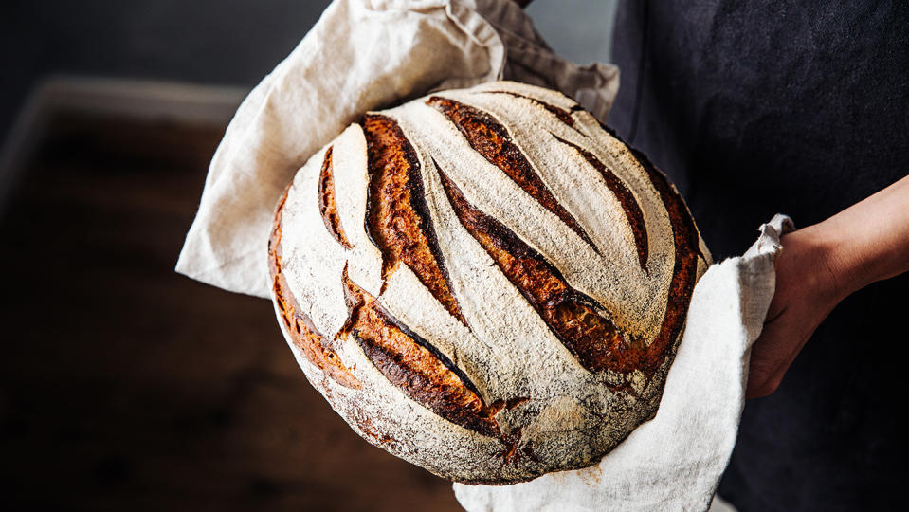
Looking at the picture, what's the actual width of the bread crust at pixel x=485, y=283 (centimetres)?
24.0
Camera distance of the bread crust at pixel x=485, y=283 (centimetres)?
57.2
